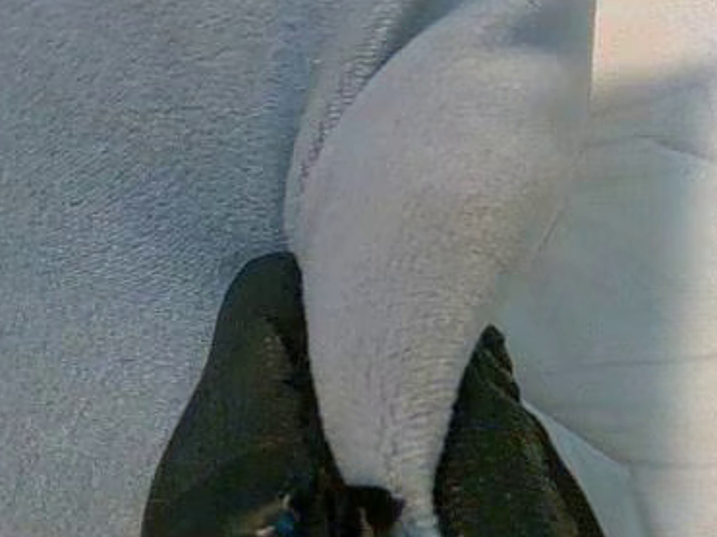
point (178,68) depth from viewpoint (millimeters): 98
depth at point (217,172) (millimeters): 99
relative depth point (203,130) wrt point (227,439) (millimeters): 35
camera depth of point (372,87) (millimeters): 95
